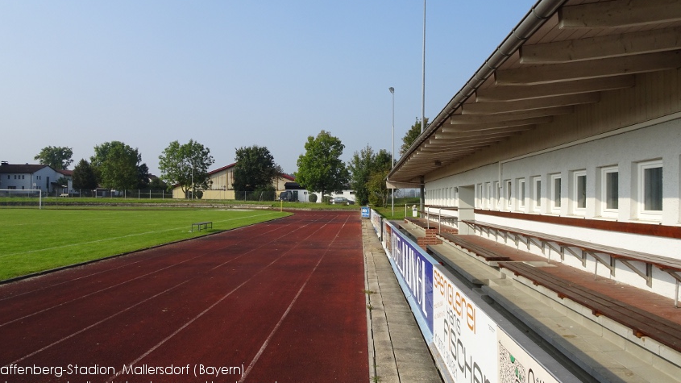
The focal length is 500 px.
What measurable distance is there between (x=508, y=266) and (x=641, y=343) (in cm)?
440

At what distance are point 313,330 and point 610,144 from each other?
223 inches

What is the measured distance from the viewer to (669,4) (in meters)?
4.24

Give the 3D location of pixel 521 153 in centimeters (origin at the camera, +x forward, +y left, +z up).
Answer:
(1252, -455, 95)

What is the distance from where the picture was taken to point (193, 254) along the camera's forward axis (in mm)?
19406

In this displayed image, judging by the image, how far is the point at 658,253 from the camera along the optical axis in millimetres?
6459

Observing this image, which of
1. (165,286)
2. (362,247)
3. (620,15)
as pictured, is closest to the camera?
(620,15)

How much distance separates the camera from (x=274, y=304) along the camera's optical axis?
1041 cm

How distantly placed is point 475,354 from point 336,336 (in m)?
4.35

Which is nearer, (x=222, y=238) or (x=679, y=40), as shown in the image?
(x=679, y=40)

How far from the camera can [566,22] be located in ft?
14.0

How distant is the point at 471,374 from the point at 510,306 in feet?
15.3

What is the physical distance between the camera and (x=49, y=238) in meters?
24.4

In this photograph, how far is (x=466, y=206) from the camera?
20708 millimetres

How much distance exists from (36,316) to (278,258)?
9.88 metres

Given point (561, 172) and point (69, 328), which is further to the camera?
point (561, 172)

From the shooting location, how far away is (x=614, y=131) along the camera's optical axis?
7.63m

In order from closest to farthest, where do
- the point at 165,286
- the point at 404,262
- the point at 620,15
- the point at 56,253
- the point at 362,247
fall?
the point at 620,15 < the point at 404,262 < the point at 165,286 < the point at 56,253 < the point at 362,247

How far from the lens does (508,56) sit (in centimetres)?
524

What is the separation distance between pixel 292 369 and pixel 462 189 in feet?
52.3

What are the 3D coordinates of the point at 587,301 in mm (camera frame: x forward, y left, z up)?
(6065, -3028, -1351)

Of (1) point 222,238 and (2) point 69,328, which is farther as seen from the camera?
(1) point 222,238

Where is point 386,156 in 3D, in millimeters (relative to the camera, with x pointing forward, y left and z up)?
(78527, -7243, 5447)
